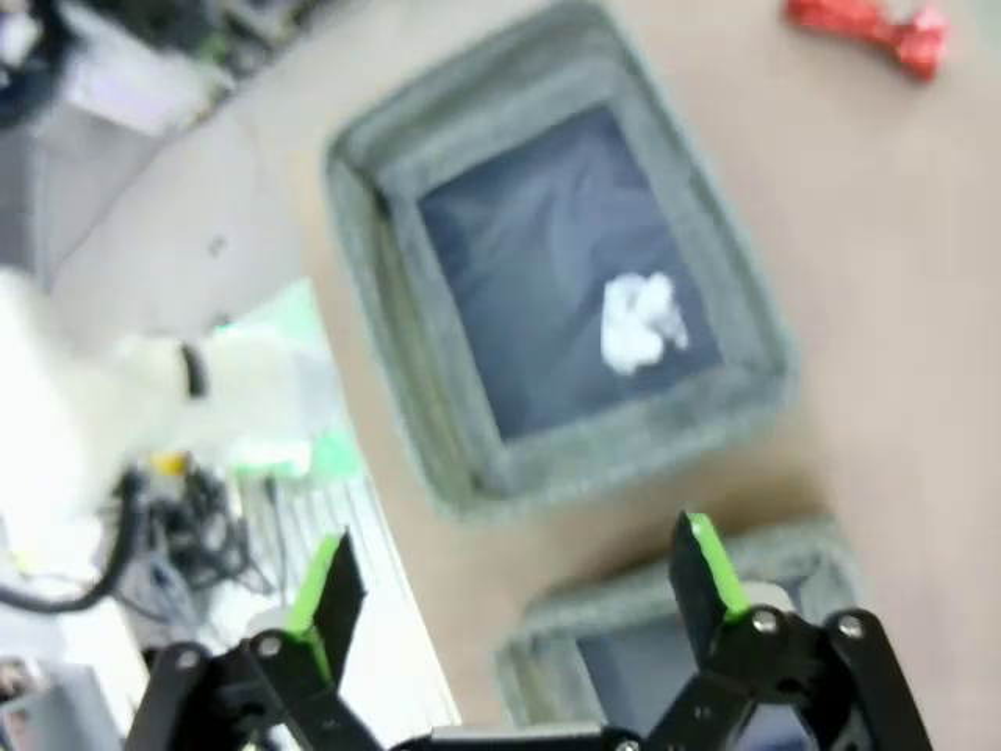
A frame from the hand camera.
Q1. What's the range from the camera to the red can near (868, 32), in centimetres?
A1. 26.6 cm.

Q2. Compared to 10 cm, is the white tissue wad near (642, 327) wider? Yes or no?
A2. No.

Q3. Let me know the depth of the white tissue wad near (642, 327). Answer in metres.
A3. 0.344 m.

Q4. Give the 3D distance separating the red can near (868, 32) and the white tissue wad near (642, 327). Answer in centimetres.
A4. 26.7 cm.

